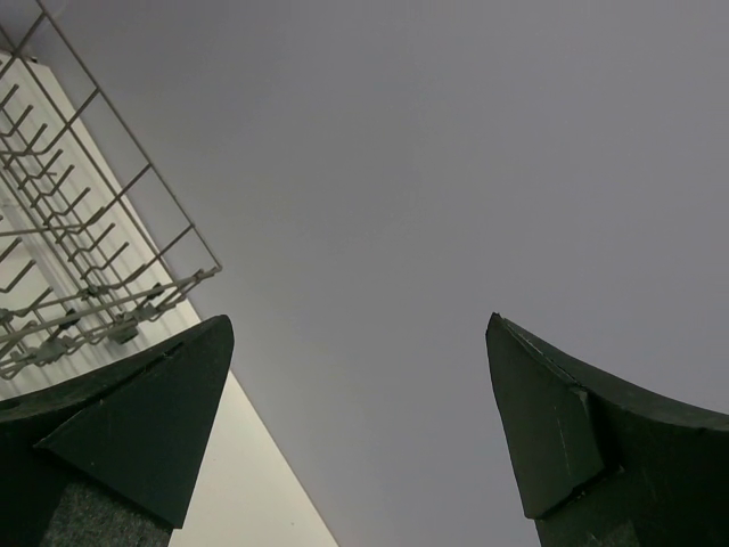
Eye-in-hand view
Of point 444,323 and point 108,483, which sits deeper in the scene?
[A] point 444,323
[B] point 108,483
A
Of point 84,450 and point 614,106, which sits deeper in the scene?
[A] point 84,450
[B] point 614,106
B
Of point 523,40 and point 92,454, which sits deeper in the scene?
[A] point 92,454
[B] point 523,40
B
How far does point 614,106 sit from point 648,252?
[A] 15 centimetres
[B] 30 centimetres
A
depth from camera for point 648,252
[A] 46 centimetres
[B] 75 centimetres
A
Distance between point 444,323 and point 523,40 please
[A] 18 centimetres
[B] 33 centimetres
B
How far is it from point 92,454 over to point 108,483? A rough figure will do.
1 centimetre
